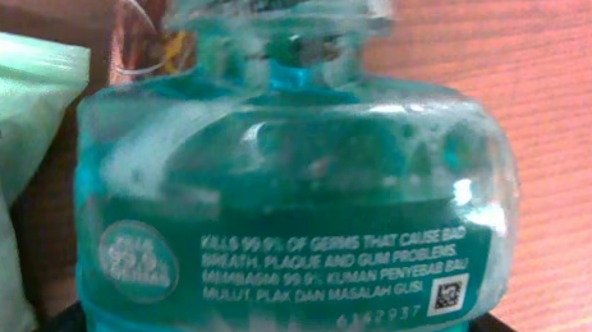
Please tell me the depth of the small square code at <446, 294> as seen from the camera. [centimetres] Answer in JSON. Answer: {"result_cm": 6.4}
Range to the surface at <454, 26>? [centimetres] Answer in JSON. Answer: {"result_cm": 13.7}
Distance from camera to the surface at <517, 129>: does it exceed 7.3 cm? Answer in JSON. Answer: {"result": true}
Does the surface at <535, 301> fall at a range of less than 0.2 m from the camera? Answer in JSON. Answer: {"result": true}
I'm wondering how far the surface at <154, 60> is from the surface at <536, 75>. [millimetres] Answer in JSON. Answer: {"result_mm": 127}
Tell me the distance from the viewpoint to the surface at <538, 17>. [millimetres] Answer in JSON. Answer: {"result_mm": 147}
